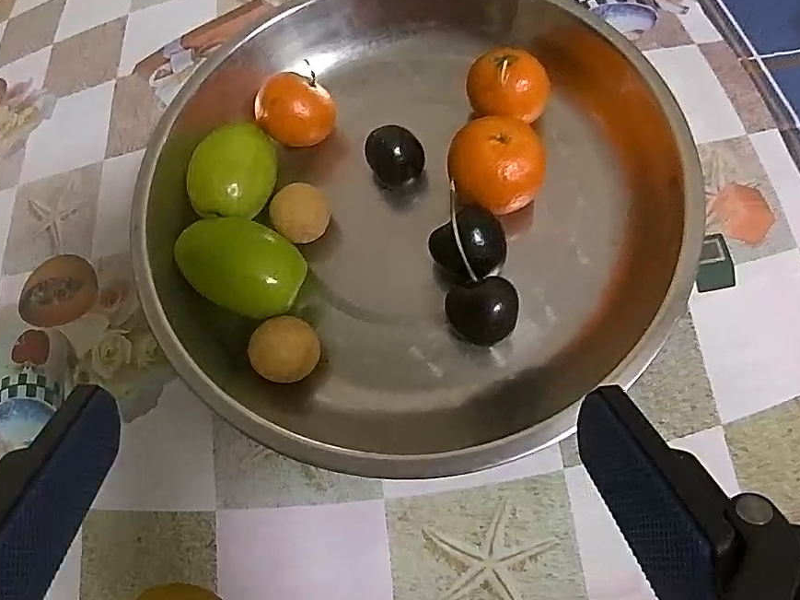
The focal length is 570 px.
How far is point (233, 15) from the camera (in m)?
0.33
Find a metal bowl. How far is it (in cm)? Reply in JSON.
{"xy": [400, 397], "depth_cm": 20.8}
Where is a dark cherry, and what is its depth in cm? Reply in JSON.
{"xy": [482, 311], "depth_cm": 19.4}
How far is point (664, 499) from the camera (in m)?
0.07
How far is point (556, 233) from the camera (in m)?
0.23
